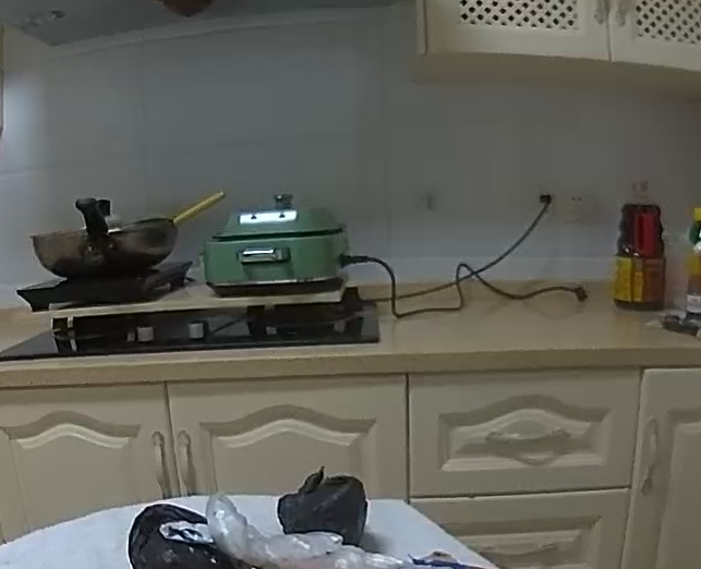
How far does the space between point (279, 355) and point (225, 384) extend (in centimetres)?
10.1

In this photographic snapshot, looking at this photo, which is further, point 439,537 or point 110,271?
point 110,271

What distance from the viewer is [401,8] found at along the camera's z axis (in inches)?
60.41

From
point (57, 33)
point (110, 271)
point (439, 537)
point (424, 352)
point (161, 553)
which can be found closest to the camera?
point (161, 553)

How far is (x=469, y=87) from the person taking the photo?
1.55m

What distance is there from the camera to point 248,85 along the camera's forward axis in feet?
5.13

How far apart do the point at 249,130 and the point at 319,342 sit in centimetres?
66.4

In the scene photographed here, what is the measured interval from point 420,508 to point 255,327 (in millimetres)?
454

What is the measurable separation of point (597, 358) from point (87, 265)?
36.07 inches

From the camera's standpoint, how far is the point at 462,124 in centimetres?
155.8

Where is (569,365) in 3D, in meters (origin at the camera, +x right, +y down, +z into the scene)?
(0.351, 0.124, 1.043)

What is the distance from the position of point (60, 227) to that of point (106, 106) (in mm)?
322

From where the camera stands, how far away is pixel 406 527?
607mm

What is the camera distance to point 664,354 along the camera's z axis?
103.3cm

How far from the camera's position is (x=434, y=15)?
1223 millimetres

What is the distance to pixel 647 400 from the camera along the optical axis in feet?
3.42

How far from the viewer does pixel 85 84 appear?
1.56m

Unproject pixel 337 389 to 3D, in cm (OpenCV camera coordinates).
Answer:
(-2.1, 16.6, 106.2)

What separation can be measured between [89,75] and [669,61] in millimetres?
1325

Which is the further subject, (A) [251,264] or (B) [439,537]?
(A) [251,264]

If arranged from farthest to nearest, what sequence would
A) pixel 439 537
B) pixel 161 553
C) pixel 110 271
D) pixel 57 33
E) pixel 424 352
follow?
1. pixel 57 33
2. pixel 110 271
3. pixel 424 352
4. pixel 439 537
5. pixel 161 553

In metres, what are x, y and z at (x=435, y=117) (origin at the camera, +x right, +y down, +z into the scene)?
(0.197, -0.398, 1.560)

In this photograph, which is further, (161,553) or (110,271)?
(110,271)
